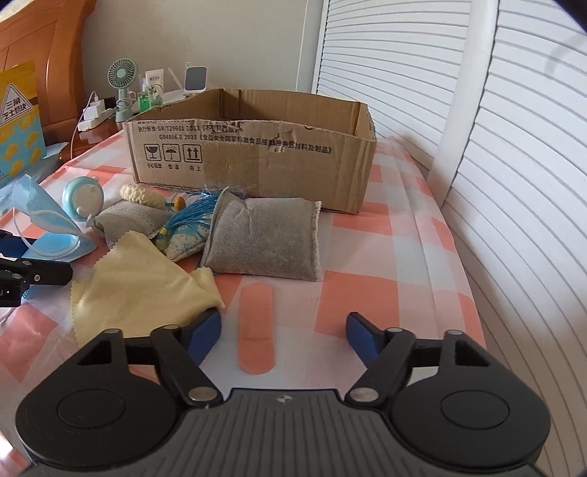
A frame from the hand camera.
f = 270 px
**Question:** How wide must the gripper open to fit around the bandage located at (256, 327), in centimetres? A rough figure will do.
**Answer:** 2 cm

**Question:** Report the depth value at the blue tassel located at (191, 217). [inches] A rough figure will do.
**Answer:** 8 in

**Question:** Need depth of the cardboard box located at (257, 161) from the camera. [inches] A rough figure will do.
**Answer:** 9 in

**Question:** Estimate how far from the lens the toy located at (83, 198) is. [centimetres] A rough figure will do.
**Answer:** 20 cm

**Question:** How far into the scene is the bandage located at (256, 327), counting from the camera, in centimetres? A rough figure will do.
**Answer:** 16 cm

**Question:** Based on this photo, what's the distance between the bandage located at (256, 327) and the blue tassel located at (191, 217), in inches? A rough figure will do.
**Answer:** 4 in

